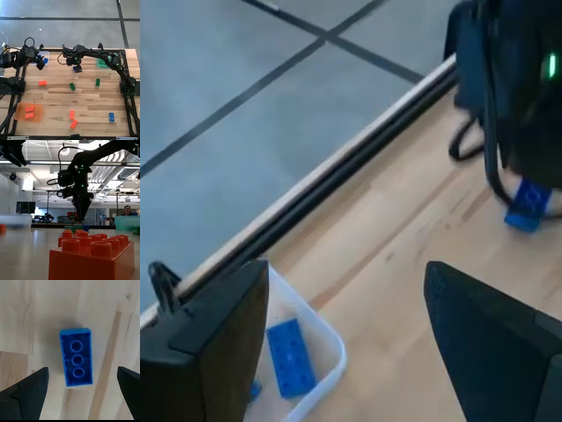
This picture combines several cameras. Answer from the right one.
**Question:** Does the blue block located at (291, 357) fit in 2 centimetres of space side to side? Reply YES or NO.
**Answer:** NO

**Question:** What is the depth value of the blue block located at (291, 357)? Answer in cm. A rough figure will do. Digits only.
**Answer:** 35

